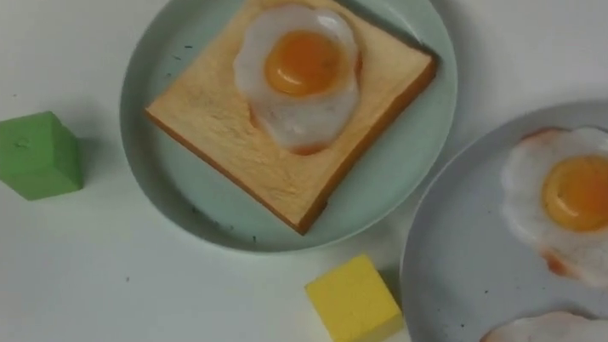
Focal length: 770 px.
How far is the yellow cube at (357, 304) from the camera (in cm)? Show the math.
True span ≈ 3.5 cm
Edges: (323, 324), (387, 288)
Span in pixels = √((387 − 323)² + (324 − 288)²) = 73 px
Distance = focal length × true span ÷ span in pixels = 770 × 3.5 ÷ 73 = 36.9 cm
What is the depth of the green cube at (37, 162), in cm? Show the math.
True span ≈ 4.7 cm
Edges: (28, 116), (45, 196)
Span in pixels = √((45 − 28)² + (196 − 116)²) = 82 px
Distance = focal length × true span ÷ span in pixels = 770 × 4.7 ÷ 82 = 44.1 cm
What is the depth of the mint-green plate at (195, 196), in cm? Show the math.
True span ≈ 18.9 cm
Edges: (121, 100), (456, 100)
Span in pixels = 456 − 121 = 335 px
Distance = focal length × true span ÷ span in pixels = 770 × 18.9 ÷ 335 = 43.4 cm
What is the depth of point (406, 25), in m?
0.433
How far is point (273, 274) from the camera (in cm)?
41.6
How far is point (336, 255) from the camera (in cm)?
41.2
